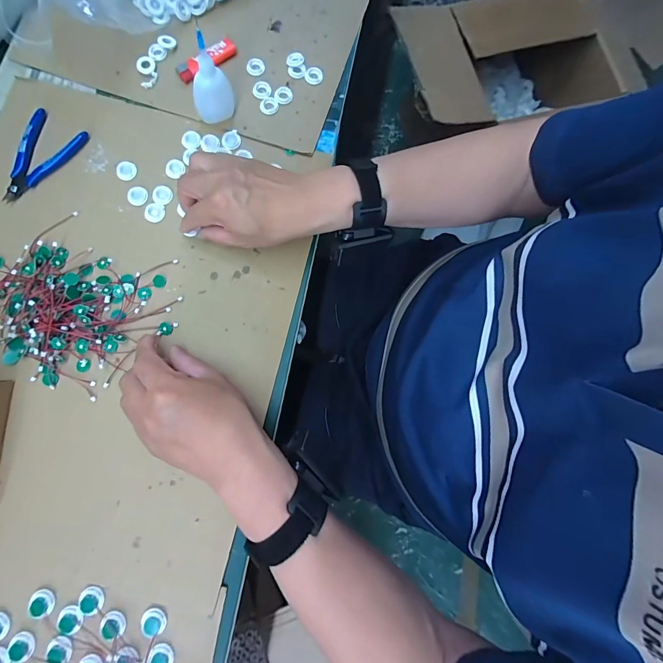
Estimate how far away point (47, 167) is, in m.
0.407
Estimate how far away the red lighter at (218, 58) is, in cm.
44.1
